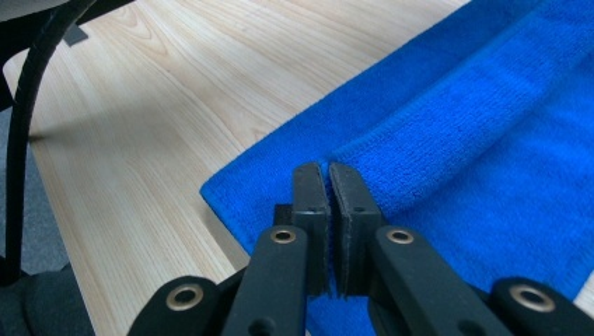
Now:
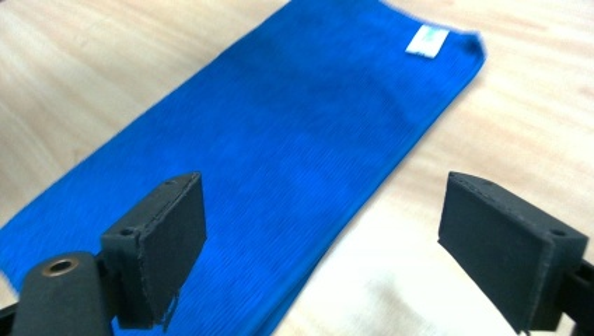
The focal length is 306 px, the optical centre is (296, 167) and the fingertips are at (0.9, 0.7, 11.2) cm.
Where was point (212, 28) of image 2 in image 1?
[380, 25]
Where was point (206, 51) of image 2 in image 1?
[377, 45]
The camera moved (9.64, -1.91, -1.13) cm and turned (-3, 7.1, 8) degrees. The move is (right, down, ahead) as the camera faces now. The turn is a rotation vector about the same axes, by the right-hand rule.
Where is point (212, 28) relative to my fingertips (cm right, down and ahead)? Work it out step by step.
Match in image 1: (380, 25)
Lens distortion: small
Corrected for the turn = (380, 25) rotated by (3, -7.1, -8) degrees = (321, 1)
Shift in x = 321 - 212 = 109 px
Pixels from centre = 321 - 296 = 25 px
Depth = (focal length * move right - pixels from centre * move ahead) / shift = (306 * 9.64 - 25 * (-1.13)) / 109 = (2949.84 - (-28.25)) / 109 = 2978.09 / 109 = 27.3 cm
Right of the camera = (x - centre x) * depth / focal length = (212 - 296) * 27.3 / 306 = -7.5 cm
Down from the camera = (y - centre y) * depth / focal length = (28 - 167) * 27.3 / 306 = -12.4 cm
Offset = (right, down, depth) - fingertips = (-7.5, -12.4, 27.3) - (0.9, 0.7, 11.2) = (-8.4, -13.1, 16.1) cm
Would closing now pinch that exact spot? no
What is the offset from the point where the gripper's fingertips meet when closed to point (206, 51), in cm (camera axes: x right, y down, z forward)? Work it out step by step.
Match in image 1: (377, 45)
Lens distortion: small
Corrected for the turn = (377, 45) rotated by (3, -7.1, -8) degrees = (320, 21)
Shift in x = 320 - 206 = 114 px
Pixels from centre = 320 - 296 = 24 px
Depth = (focal length * move right - pixels from centre * move ahead) / shift = (306 * 9.64 - 24 * (-1.13)) / 114 = (2949.84 - (-27.12)) / 114 = 2976.96 / 114 = 26.1 cm
Right of the camera = (x - centre x) * depth / focal length = (206 - 296) * 26.1 / 306 = -7.7 cm
Down from the camera = (y - centre y) * depth / focal length = (51 - 167) * 26.1 / 306 = -9.9 cm
Offset = (right, down, depth) - fingertips = (-7.7, -9.9, 26.1) - (0.9, 0.7, 11.2) = (-8.6, -10.6, 14.9) cm
Would closing now pinch that exact spot? no
